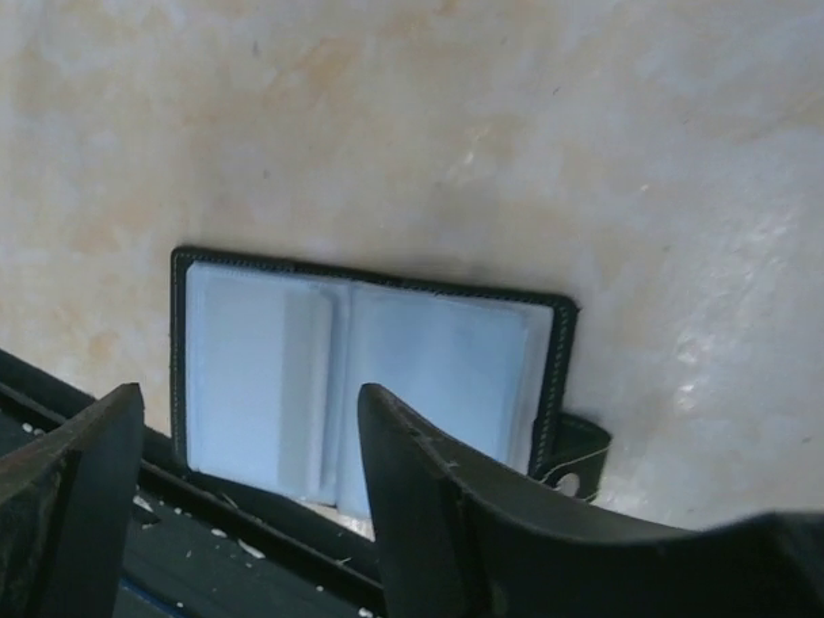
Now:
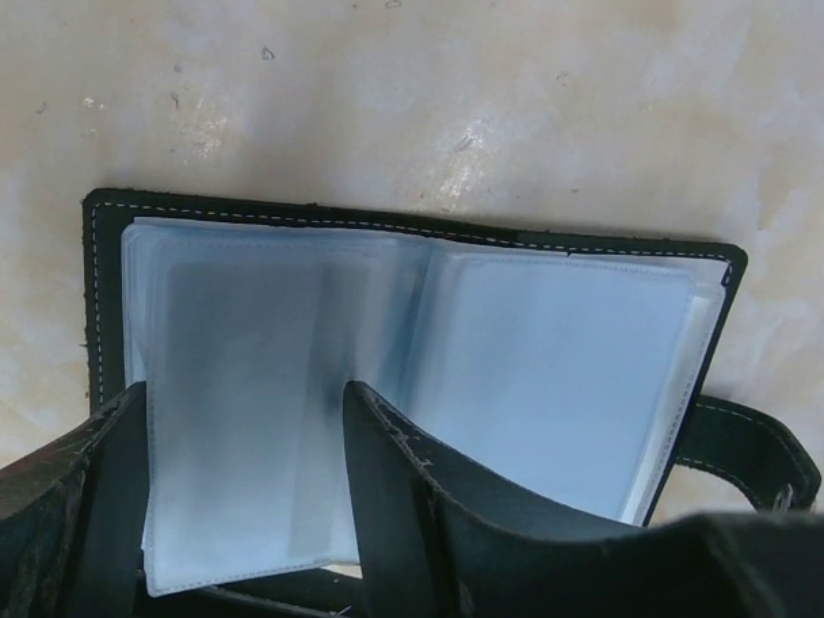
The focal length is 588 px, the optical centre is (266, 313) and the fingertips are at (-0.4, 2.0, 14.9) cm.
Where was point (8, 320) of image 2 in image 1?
[142, 316]
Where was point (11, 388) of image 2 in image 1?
[141, 355]
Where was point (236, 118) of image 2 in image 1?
[252, 210]
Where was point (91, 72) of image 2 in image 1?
[182, 185]
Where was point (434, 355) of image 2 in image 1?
[358, 364]
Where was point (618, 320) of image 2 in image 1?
[477, 347]
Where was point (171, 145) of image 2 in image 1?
[219, 223]
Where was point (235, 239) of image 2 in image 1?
[240, 275]
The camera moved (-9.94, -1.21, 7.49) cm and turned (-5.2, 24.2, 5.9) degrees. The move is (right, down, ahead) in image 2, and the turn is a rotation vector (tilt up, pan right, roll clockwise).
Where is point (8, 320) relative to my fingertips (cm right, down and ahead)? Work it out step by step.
In image 1: (142, 316)
Lens distortion: small
Corrected for the turn = (142, 316) rotated by (5.2, -24.2, -5.9) degrees = (-165, 287)
Disparity in x = -165 − 8 = -173 px
Pixels from centre = -165 − 266 = -431 px
Depth = (focal length × move right − pixels from centre × move ahead) / disparity = (588 × (-9.94) − (-431) × 7.49) / (-173) = (-5844.72 − (-3228.19)) / (-173) = -2616.53 / (-173) = 15.1 cm
Right of the camera = (x − centre x) × depth / focal length = (8 − 266) × 15.1 / 588 = -6.6 cm
Down from the camera = (y − centre y) × depth / focal length = (320 − 313) × 15.1 / 588 = 0.2 cm
Offset = (right, down, depth) − fingertips = (-6.6, 0.2, 15.1) − (-0.4, 2.0, 14.9) = (-6.2, -1.8, 0.2) cm
Between the fingers? no
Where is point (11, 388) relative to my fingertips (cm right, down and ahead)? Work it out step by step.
In image 1: (141, 355)
Lens distortion: small
Corrected for the turn = (141, 355) rotated by (5.2, -24.2, -5.9) degrees = (-159, 334)
Disparity in x = -159 − 11 = -170 px
Pixels from centre = -159 − 266 = -425 px
Depth = (focal length × move right − pixels from centre × move ahead) / disparity = (588 × (-9.94) − (-425) × 7.49) / (-170) = (-5844.72 − (-3183.25)) / (-170) = -2661.47 / (-170) = 15.7 cm
Right of the camera = (x − centre x) × depth / focal length = (11 − 266) × 15.7 / 588 = -6.8 cm
Down from the camera = (y − centre y) × depth / focal length = (388 − 313) × 15.7 / 588 = 2.0 cm
Offset = (right, down, depth) − fingertips = (-6.8, 2.0, 15.7) − (-0.4, 2.0, 14.9) = (-6.4, 0.0, 0.8) cm
Between the fingers? no
